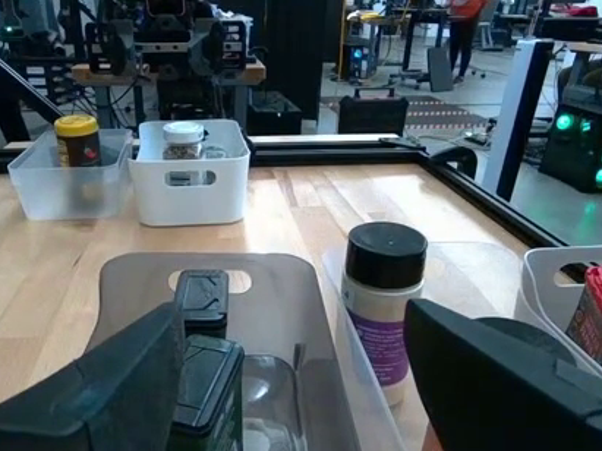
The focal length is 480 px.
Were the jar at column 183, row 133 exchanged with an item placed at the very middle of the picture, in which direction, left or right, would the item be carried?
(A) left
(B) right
(A) left
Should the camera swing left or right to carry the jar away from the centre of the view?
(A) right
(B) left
(A) right
